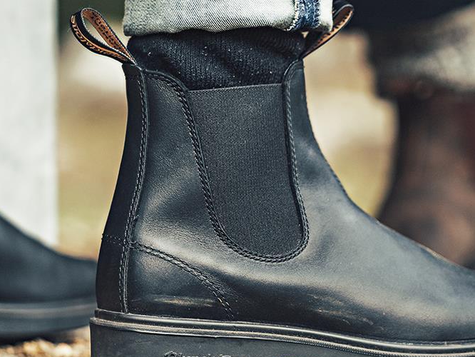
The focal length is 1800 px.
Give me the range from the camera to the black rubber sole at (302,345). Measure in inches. I'd estimate 42.2 inches.
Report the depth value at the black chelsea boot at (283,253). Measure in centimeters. I'd say 107.0 centimeters.
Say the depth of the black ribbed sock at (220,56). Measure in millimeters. Its depth is about 1048 millimeters.
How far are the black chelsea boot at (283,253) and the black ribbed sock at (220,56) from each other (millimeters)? Around 123 millimeters, point to point.
